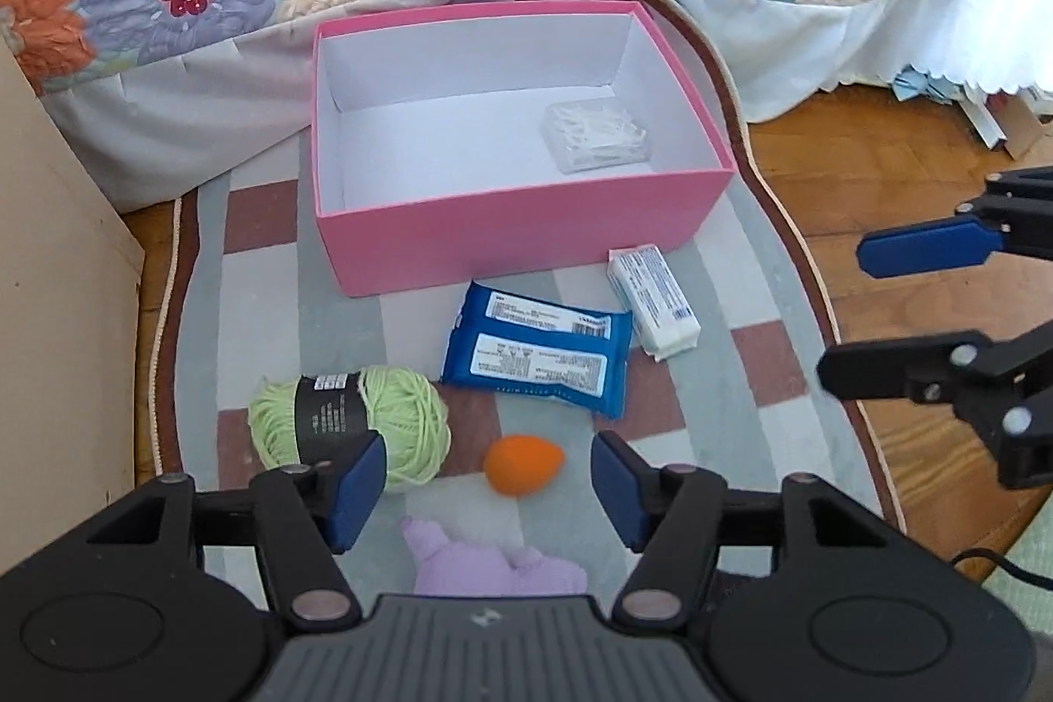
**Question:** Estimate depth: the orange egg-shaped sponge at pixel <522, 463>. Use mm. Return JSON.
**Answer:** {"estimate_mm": 334}

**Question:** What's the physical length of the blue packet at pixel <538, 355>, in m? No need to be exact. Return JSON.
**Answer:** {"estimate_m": 0.12}

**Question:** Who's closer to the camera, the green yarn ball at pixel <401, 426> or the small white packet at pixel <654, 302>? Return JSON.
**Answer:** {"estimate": "green yarn ball"}

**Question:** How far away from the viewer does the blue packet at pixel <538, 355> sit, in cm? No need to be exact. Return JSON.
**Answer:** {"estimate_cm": 38}

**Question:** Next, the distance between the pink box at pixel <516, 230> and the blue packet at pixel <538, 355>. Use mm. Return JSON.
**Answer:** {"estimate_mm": 85}

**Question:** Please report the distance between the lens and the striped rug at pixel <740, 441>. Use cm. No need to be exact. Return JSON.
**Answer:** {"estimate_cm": 38}

